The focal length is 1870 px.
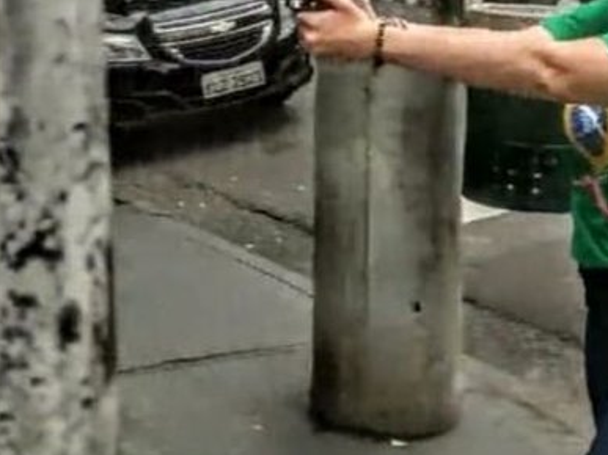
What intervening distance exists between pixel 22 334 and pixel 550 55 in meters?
0.99

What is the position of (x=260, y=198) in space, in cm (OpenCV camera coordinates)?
(-19, -12, 800)

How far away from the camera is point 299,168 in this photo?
8.34 metres

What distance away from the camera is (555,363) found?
5884 millimetres

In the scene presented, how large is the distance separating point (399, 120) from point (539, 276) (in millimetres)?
2279

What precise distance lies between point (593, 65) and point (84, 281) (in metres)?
0.93

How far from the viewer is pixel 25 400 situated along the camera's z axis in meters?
1.86

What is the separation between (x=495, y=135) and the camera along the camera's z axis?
4289mm

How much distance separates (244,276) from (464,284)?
79 centimetres

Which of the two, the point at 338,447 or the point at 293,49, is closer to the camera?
the point at 338,447

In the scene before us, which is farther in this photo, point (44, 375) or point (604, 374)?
point (604, 374)

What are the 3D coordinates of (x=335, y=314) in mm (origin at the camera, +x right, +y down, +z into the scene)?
(83, 230, 4950)

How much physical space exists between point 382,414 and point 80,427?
3.07m

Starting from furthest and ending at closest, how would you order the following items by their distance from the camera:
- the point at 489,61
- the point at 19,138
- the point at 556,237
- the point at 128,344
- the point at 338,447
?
the point at 556,237 → the point at 128,344 → the point at 338,447 → the point at 489,61 → the point at 19,138

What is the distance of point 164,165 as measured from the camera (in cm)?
832

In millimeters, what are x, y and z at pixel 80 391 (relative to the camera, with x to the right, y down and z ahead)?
(-223, 164, 1890)

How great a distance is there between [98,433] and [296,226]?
5.76 meters

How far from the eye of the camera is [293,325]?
241 inches

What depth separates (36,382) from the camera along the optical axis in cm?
186

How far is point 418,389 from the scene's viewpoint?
4.91m

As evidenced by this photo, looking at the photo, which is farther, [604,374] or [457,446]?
[457,446]

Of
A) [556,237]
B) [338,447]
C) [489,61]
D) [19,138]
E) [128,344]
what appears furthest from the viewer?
[556,237]

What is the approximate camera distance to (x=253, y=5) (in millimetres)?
8110
